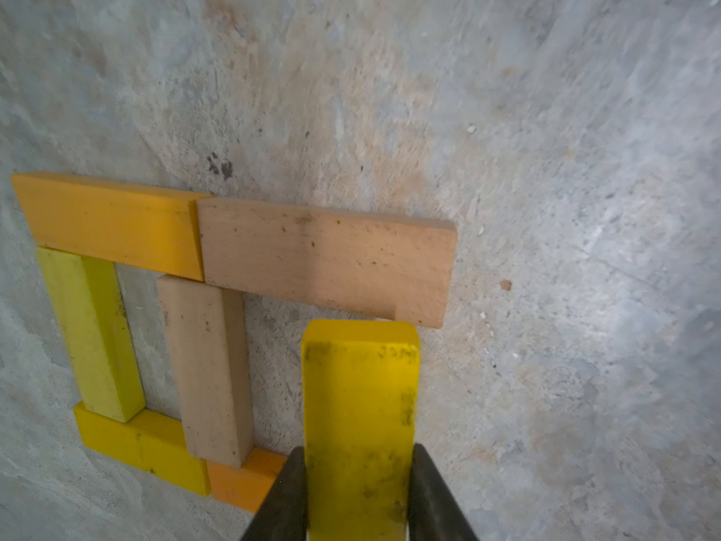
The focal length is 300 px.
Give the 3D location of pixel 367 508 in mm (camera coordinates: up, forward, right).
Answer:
(-60, 79, 2)

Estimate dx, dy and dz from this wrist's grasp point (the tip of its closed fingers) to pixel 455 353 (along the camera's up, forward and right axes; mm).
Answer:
(25, 17, 35)

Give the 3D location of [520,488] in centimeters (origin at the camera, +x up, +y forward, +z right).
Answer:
(-8.3, 11.9, 6.5)

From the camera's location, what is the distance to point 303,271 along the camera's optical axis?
10.3cm

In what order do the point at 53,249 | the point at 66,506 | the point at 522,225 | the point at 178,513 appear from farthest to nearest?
the point at 66,506, the point at 178,513, the point at 53,249, the point at 522,225

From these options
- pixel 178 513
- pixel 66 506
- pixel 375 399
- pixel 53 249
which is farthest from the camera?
pixel 66 506

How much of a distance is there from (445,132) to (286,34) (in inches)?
2.21

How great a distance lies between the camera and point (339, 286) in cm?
10.1

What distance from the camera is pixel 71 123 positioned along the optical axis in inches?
4.98

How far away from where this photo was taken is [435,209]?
9.9 centimetres

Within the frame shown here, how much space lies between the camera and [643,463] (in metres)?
0.103

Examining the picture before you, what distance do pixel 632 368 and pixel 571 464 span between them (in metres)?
0.042

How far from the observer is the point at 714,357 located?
0.291 ft

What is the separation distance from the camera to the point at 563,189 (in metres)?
0.087

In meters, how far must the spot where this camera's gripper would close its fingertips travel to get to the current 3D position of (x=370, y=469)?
0.017

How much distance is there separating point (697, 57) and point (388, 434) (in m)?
0.112

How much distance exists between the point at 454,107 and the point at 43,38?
15.5cm

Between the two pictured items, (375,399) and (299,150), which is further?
(299,150)

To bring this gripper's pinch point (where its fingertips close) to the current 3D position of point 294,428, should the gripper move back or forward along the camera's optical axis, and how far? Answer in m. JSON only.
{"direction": "forward", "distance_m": 0.051}

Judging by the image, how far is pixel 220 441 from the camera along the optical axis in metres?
0.139

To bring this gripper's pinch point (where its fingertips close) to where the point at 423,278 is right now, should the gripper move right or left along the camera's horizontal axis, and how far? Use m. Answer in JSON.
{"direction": "right", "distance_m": 0.019}

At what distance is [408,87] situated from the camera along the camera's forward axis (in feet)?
0.298

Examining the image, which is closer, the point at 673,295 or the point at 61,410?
the point at 673,295

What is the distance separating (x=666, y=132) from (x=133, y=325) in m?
0.217

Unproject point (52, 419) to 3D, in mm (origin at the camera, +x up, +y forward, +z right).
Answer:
(-95, 202, -211)

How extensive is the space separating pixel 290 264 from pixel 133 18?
95 mm
